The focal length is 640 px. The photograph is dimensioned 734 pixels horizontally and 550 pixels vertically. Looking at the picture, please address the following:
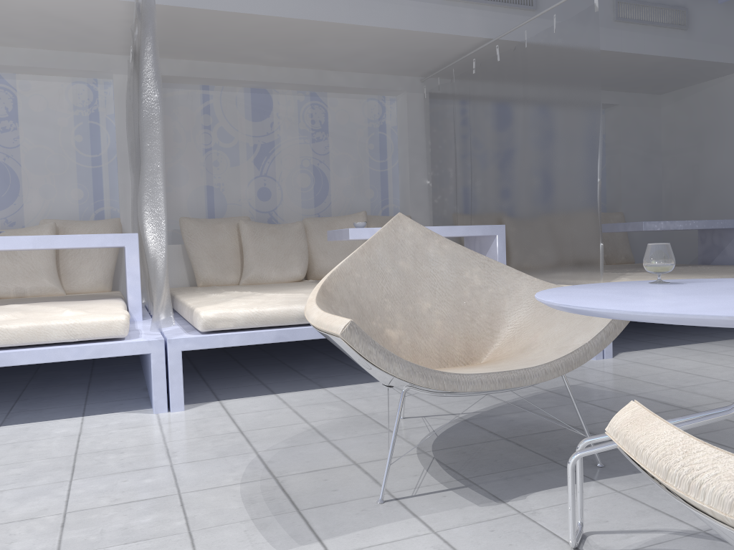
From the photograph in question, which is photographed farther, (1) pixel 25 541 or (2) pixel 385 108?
(2) pixel 385 108

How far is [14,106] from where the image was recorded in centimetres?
428

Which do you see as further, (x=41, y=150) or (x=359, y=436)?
(x=41, y=150)

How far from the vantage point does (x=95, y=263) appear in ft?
13.7

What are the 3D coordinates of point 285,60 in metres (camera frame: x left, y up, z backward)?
(0.59, 1.55, -4.58)

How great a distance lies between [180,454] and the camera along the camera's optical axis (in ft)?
6.64

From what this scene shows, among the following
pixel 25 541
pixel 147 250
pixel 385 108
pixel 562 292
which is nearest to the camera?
pixel 562 292

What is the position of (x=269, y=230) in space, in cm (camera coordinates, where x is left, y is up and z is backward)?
(71, 33, -462)

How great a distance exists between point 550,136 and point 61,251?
10.4 feet

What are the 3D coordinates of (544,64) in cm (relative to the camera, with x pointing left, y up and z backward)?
(-103, 122, -369)

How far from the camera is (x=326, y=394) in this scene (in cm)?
277

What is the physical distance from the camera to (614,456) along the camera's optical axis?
1864 millimetres

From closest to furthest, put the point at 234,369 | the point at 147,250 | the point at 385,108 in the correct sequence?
the point at 147,250, the point at 234,369, the point at 385,108

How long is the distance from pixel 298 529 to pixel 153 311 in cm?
135

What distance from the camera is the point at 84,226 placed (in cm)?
424

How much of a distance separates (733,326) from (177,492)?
55.6 inches

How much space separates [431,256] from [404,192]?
309 cm

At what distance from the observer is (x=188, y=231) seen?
4.47 metres

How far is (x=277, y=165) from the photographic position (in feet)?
16.2

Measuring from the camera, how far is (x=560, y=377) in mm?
2957

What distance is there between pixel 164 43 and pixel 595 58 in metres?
2.65

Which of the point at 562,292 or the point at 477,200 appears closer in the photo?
the point at 562,292

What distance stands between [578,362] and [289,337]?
1364 millimetres
